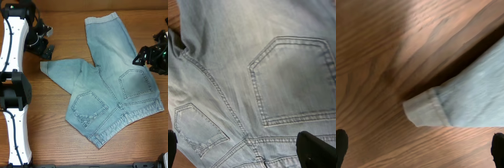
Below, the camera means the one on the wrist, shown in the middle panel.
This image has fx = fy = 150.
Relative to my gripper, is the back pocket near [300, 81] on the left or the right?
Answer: right
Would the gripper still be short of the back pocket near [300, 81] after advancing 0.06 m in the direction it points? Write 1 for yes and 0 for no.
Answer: 1
